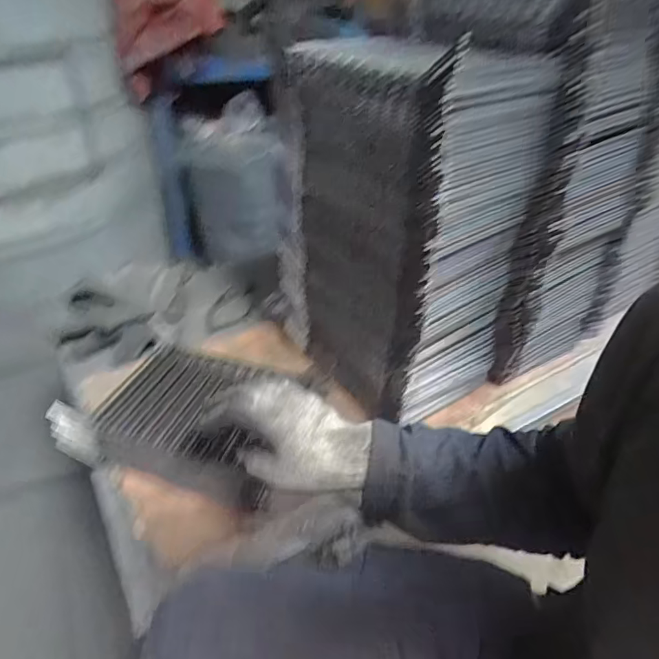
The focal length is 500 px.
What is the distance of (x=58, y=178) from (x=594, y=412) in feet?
4.407

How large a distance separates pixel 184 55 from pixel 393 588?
4.817 feet

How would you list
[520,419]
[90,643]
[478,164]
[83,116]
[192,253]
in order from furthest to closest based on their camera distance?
[192,253] → [83,116] → [90,643] → [520,419] → [478,164]

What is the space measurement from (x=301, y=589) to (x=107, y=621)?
26.80 inches

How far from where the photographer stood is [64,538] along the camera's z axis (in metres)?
0.999

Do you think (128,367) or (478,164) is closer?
(478,164)

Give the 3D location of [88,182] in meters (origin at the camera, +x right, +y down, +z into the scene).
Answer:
(-0.644, -0.392, 1.340)

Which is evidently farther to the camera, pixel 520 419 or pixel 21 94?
pixel 21 94

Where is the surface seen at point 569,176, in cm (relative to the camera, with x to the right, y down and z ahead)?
(29.4, -18.8, 61.6)

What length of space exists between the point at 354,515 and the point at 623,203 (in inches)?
23.13

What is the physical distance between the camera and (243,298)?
3.166 feet

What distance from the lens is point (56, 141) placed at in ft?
3.946

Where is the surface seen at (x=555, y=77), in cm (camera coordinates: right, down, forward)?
(24.7, -27.5, 54.9)

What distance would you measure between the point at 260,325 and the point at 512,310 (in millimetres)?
431

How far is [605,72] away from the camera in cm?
60.3

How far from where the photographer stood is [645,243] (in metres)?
0.886

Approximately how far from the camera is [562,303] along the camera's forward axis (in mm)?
786

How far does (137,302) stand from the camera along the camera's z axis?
0.861 meters

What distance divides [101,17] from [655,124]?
1204mm

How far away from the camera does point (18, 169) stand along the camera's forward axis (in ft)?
3.950

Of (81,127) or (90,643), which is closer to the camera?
(90,643)

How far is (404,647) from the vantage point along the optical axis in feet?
1.422

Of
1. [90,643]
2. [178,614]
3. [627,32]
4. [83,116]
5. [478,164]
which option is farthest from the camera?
[83,116]
